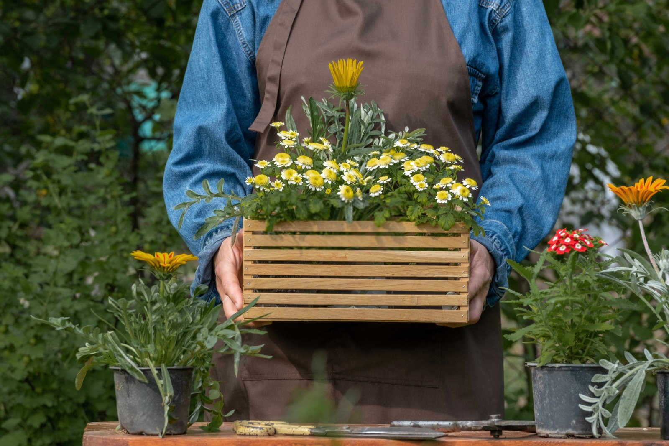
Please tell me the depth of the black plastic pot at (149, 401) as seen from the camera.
162 cm.
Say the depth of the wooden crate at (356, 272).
171 cm.
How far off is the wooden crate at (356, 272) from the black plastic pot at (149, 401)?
33 cm.
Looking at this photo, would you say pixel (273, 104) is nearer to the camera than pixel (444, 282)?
No.
